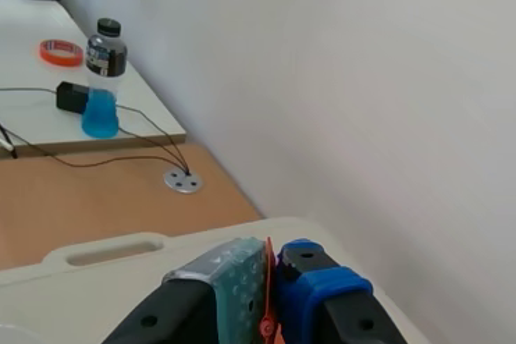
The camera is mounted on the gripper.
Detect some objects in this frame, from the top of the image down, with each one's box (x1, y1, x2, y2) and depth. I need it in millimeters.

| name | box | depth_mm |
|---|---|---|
| plastic bottle | [82, 18, 128, 138] | 944 |
| black power adapter | [56, 81, 89, 114] | 1061 |

